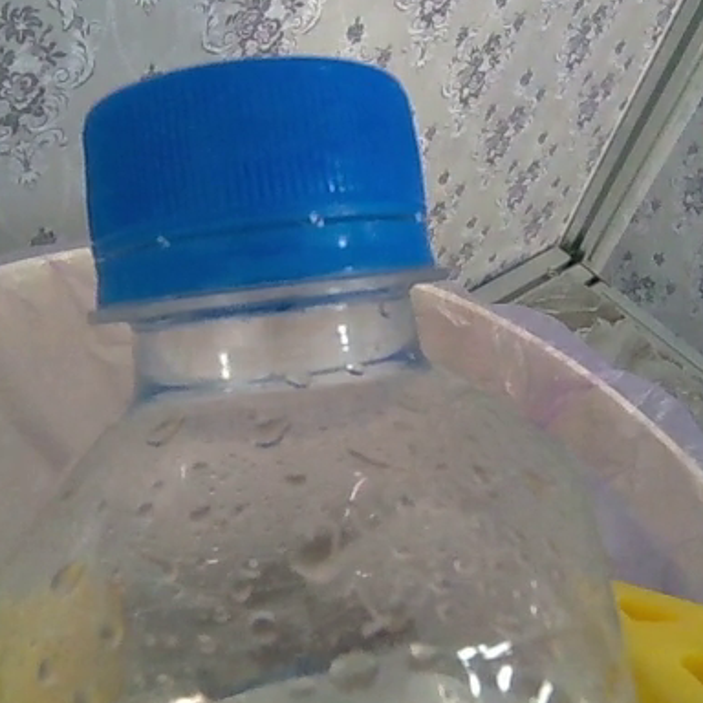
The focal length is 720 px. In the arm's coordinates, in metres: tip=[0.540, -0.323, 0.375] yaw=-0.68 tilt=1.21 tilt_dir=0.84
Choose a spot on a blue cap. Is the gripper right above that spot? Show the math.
Blue cap: pixel (255, 182)
Where the gripper would land: (332, 617)
Error right in the image ≈ -0.014 m
Error up in the image ≈ 0.018 m
Image right, in the arm's axes = (cos(yaw), sin(yaw)) = (cos(-0.68), sin(-0.68)) = (0.778, -0.629)
Image up, in the arm's axes = (-sin(yaw), cos(yaw)) = (0.629, 0.778)
Move = error right * image right + error up * image up = -0.014 * (0.778, -0.629) + 0.018 * (0.629, 0.778) = (0.000, 0.023) m
Goal = tip + move = (0.540, -0.323) + (0.000, 0.023) = (0.540, -0.300) m
Length of the move = sqrt(0.000^2 + 0.023^2) = 0.023 m
Lined up (within 0.02 m)? 0.023 >= 0.02, so no
